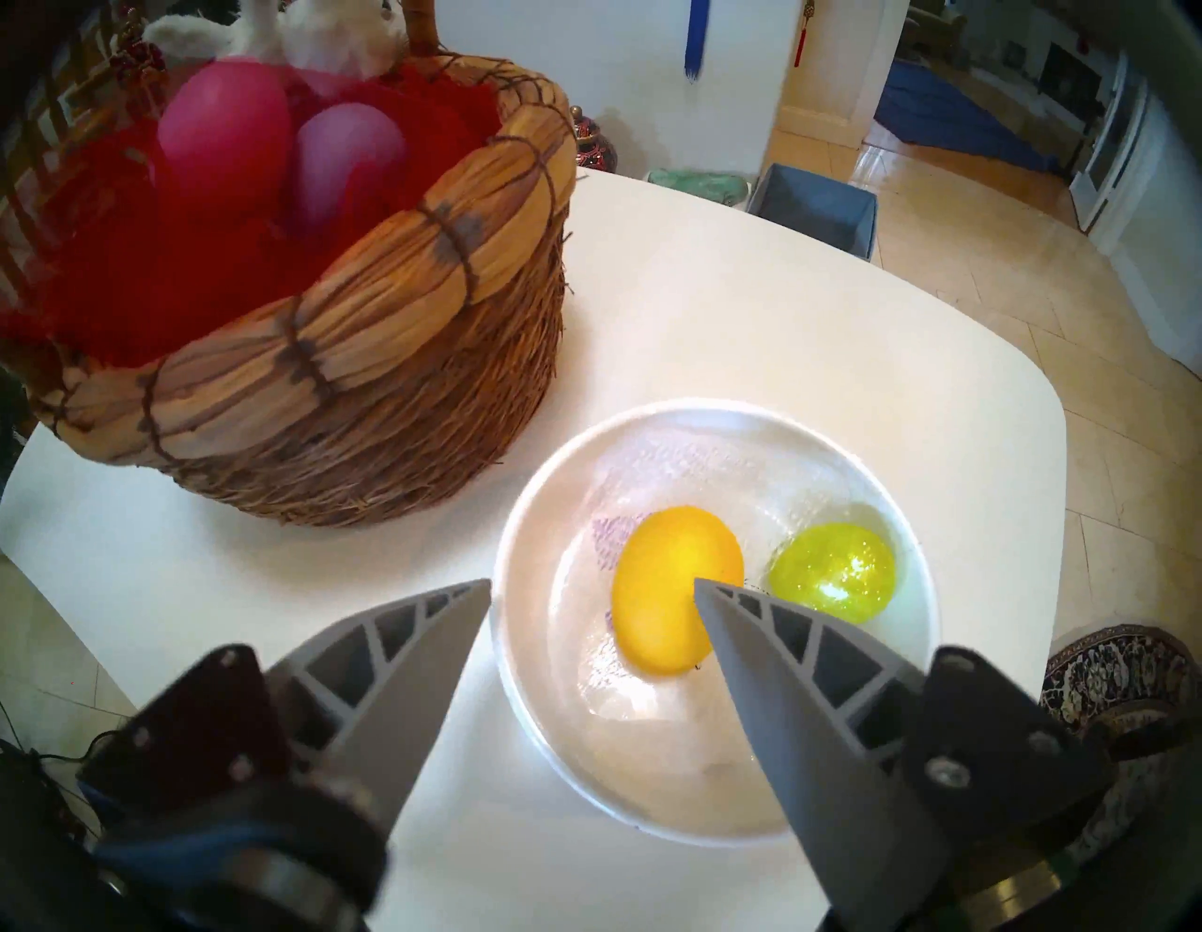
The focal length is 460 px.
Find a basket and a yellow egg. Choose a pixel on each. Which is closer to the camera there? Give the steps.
Basket: pixel (348, 402), depth ≈ 11.4 cm
Yellow egg: pixel (682, 545), depth ≈ 14.2 cm
Compare the depths: 11.4 < 14.2
Closer to the camera: basket
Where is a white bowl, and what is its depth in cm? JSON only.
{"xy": [657, 749], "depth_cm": 14.6}
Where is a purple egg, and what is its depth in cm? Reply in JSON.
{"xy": [348, 137], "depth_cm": 12.1}
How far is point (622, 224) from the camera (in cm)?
31.6
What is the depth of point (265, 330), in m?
0.093
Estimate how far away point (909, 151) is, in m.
2.112
